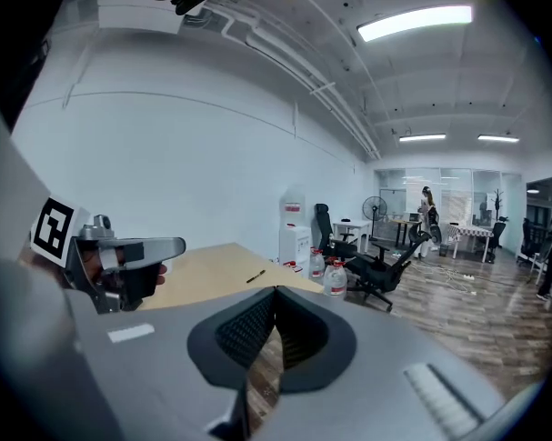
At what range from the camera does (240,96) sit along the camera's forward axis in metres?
1.231

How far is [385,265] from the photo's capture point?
133.7 cm

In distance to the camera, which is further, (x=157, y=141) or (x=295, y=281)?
(x=157, y=141)

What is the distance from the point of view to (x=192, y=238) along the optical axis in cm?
110.2

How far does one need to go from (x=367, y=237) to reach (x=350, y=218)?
0.705 m

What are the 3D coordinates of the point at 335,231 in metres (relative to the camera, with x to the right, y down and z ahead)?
(1.258, 0.232, 2.793)

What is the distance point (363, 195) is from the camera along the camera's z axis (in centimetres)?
420.7

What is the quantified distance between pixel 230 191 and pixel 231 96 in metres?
1.079

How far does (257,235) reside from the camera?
1568mm

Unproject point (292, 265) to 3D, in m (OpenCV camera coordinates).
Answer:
(0.179, 0.488, 1.458)

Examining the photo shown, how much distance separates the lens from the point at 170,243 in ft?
0.487

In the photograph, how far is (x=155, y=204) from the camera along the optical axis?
88.4 centimetres

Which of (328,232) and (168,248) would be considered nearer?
(168,248)

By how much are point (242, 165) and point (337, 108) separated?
1945 mm

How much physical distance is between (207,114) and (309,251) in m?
1.956

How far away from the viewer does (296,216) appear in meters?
1.646

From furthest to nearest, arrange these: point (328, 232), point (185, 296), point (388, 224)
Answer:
1. point (388, 224)
2. point (328, 232)
3. point (185, 296)

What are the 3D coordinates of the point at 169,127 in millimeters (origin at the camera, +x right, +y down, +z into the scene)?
(-903, -792, 859)

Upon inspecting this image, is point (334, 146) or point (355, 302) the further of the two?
point (334, 146)

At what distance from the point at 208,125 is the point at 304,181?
4.829ft

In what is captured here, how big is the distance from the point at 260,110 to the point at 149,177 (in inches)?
56.37

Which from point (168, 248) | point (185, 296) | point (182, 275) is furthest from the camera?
point (182, 275)

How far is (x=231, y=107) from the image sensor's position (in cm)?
118.8
